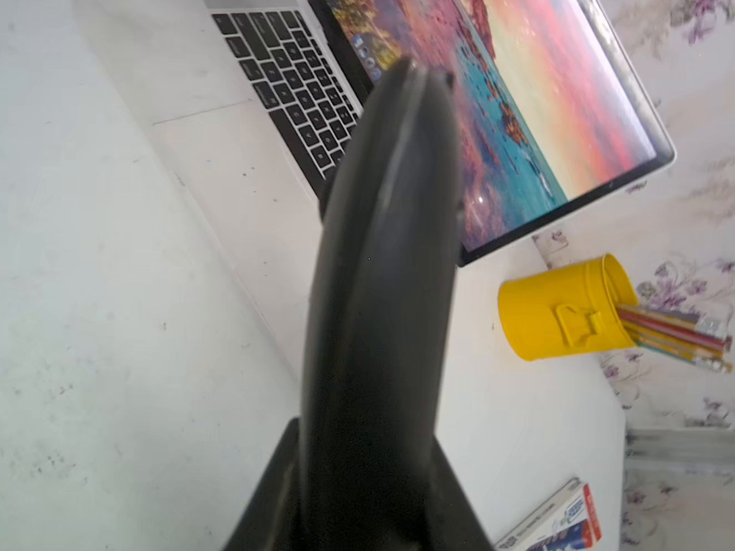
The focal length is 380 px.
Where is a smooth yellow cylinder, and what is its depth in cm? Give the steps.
Pixel: (557, 306)
Endpoints: (504, 332), (636, 295)
Apparent size = sqrt((636 - 504)^2 + (332 - 295)^2) = 137 px
Real size: about 14.7 cm
Depth = focal length * real size / apparent size = 380 * 14.7 / 137 = 40.8 cm
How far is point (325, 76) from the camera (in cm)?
36.0
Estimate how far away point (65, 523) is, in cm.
15.5
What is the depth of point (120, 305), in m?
0.192
